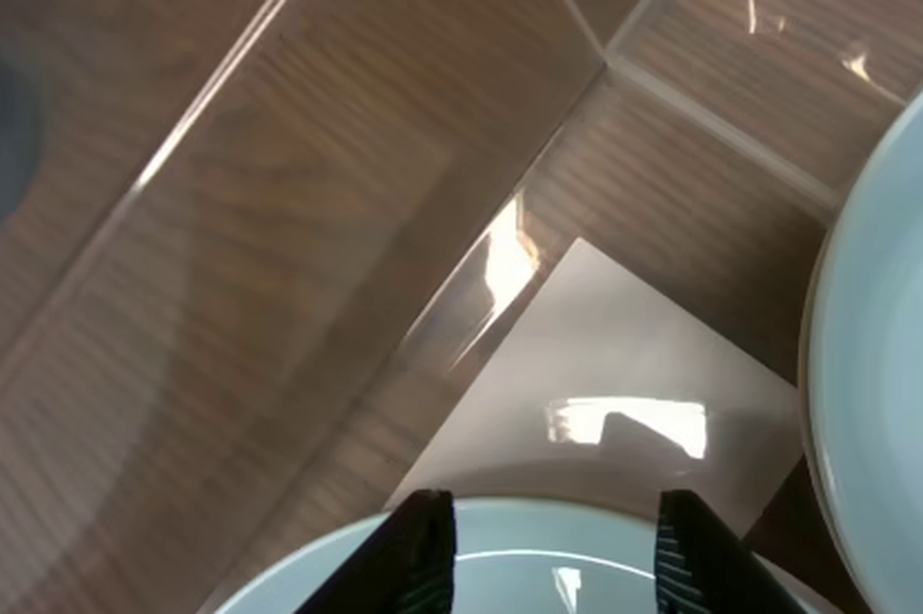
Looking at the image, does the white label at x=594, y=354 sit to the right of the end effector?
Answer:
Yes.
How far in the gripper's pointing direction does the white label at x=594, y=354 lie beyond the fingertips?
Answer:
8.2 cm.
